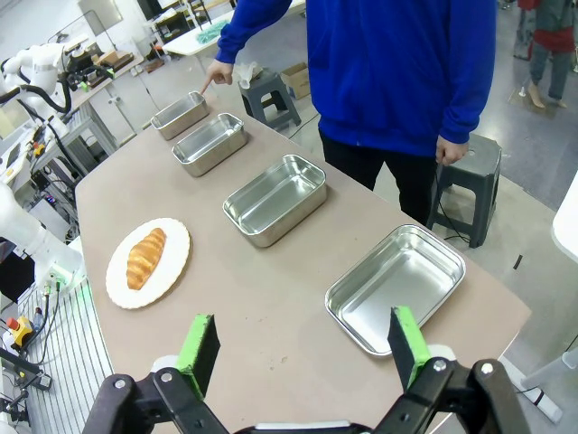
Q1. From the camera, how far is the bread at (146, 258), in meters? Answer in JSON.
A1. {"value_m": 0.616}

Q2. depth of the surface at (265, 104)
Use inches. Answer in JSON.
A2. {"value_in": 92.9}

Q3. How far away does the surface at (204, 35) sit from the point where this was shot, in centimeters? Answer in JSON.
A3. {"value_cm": 150.4}

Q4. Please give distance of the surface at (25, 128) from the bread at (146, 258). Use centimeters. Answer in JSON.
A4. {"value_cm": 274.3}

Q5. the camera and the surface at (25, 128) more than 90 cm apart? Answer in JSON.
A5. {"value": true}

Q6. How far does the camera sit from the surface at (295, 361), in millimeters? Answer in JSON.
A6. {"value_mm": 444}

